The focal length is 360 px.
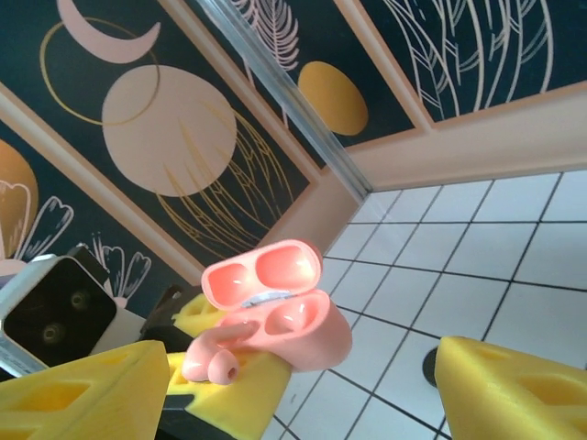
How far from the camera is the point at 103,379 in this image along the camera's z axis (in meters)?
0.07

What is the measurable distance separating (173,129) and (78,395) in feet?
2.29

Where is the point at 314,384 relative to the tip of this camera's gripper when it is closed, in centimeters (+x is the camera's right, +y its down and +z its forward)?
(2.9, 20.6, 44.6)

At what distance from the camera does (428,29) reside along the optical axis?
519 mm

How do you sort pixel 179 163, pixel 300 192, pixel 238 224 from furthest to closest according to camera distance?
pixel 300 192 > pixel 238 224 > pixel 179 163

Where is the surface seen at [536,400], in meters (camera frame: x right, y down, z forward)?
(0.041, 0.030, 0.061)

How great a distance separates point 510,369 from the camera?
7.0cm

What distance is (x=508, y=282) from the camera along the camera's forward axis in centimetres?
44.5

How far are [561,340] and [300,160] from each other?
0.61 meters

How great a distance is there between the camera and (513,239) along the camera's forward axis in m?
0.49

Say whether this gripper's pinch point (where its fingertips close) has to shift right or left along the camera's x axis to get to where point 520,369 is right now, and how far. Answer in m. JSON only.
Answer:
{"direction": "right", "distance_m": 0.043}

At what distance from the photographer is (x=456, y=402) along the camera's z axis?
0.271 ft

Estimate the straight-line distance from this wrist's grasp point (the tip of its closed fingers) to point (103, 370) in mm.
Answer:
46

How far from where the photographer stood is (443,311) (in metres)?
0.48

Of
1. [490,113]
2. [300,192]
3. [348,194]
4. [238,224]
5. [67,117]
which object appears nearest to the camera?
[490,113]

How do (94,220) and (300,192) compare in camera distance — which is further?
(300,192)

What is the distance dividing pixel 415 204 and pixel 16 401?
70.2cm

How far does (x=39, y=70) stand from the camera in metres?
0.60

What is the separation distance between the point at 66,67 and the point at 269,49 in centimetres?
38.3

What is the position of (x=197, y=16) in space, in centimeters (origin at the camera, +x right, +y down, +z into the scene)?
(-19.3, -41.8, 72.5)

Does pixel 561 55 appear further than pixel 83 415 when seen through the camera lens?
Yes

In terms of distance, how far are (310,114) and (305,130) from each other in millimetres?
39

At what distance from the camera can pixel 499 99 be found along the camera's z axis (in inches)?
20.95

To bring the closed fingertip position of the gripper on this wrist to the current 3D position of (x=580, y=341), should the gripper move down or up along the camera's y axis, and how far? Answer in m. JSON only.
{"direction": "down", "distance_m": 0.080}

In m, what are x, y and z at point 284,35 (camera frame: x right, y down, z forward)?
(-0.017, -0.369, 0.706)

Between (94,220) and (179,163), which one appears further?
(179,163)

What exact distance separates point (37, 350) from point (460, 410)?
6.07 inches
